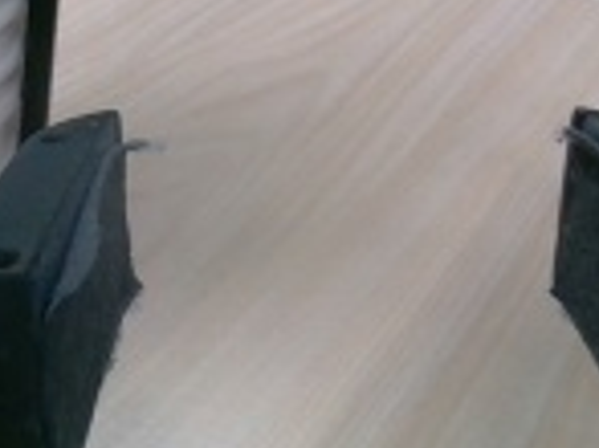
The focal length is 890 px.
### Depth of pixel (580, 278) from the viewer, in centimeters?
10.4 cm.

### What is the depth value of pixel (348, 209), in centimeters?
29.8 cm.

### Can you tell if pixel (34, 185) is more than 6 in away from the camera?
No.

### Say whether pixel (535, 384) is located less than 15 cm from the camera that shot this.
No.

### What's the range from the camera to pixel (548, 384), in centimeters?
26.1 cm.

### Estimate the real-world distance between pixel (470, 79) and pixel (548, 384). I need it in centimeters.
15.9 cm.

